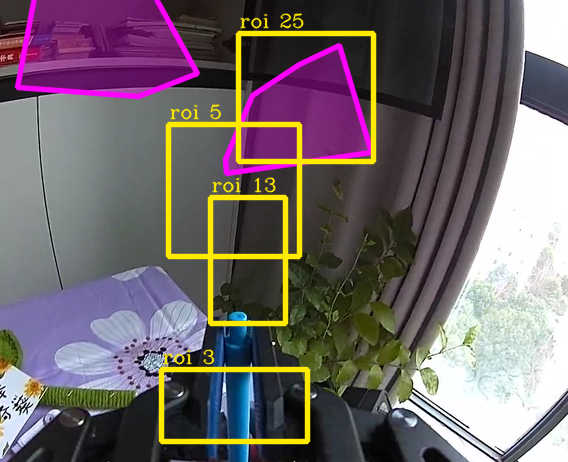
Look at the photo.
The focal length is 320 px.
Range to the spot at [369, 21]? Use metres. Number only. 0.553
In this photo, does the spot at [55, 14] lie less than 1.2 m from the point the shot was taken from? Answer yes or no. yes
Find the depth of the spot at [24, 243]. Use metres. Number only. 0.522
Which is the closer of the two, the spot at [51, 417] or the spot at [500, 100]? spot at [51, 417]
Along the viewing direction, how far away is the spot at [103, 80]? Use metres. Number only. 0.538
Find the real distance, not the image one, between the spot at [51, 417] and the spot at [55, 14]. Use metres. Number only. 0.953
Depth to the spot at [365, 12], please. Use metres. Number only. 0.551
